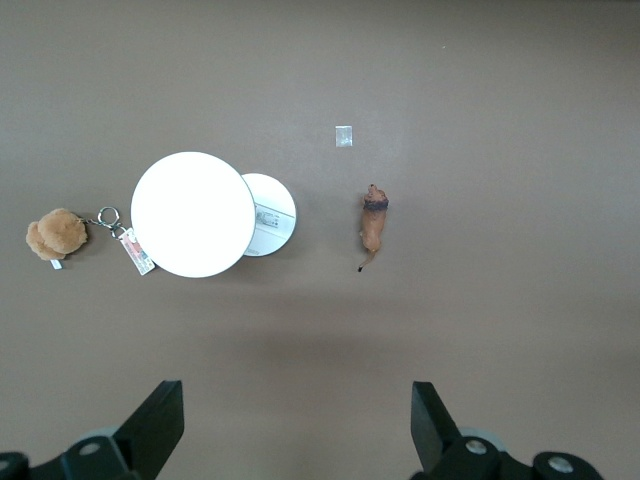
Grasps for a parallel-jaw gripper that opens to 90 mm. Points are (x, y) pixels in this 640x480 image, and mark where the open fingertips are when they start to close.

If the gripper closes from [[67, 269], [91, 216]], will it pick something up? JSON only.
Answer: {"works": false, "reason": "slips"}

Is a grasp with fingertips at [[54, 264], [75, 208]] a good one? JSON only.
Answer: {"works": true}

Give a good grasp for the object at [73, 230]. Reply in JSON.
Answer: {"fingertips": [[45, 210], [74, 261]]}

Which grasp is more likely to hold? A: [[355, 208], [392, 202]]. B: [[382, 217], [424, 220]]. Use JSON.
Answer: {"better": "A", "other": "finger_hits_object"}

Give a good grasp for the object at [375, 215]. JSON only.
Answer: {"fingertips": [[355, 219], [391, 218]]}

